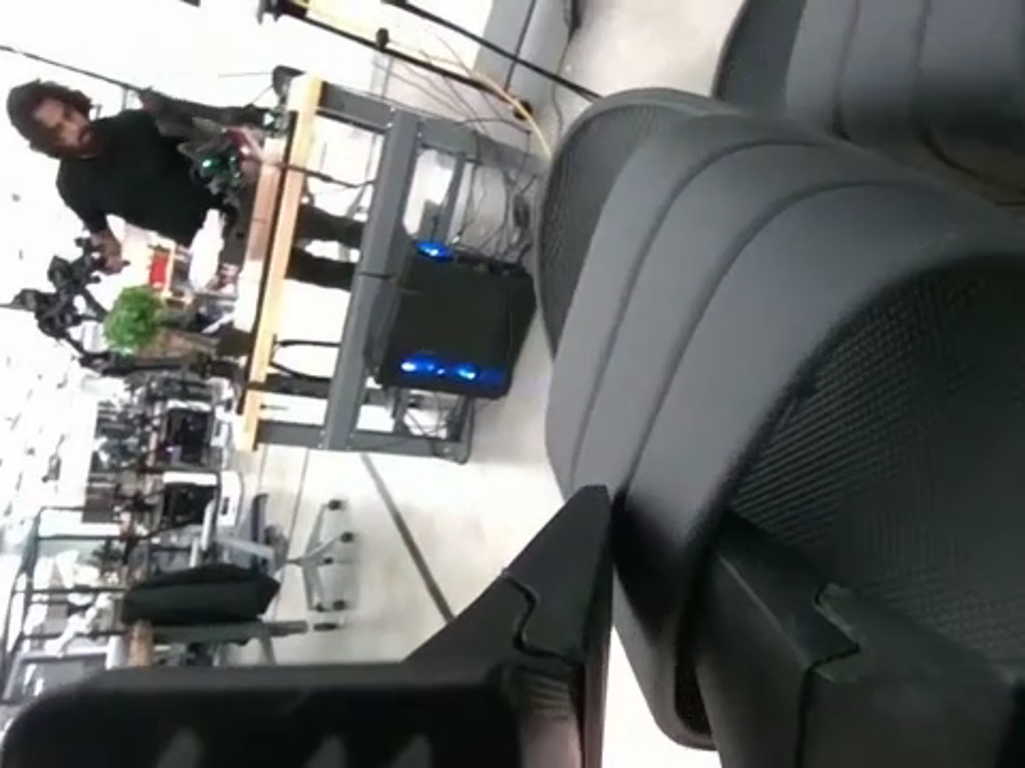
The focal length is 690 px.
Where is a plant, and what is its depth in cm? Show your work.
Position in the image: (133, 323)
Edges: (119, 351), (151, 288)
Apparent size = sqrt((151 - 119)^2 + (351 - 288)^2) = 71 px
Actual size: about 21.6 cm
Depth = focal length * actual size / apparent size = 690 * 21.6 / 71 = 209.9 cm
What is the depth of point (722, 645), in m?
0.081
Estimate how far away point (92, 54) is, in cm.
248.8
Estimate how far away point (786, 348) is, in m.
0.084
